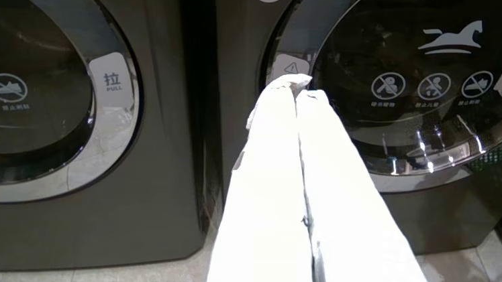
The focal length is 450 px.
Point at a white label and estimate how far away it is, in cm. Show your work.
Location: (109, 67)
Edges: (94, 86), (129, 78)
Apparent span = sqrt((129 - 94)^2 + (86 - 78)^2) = 36 px
Actual span: about 5.5 cm
Depth = focal length * actual span / apparent span = 450 * 5.5 / 36 = 68.8 cm
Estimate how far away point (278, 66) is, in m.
0.667
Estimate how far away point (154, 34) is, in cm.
63.5
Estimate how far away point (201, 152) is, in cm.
89.3
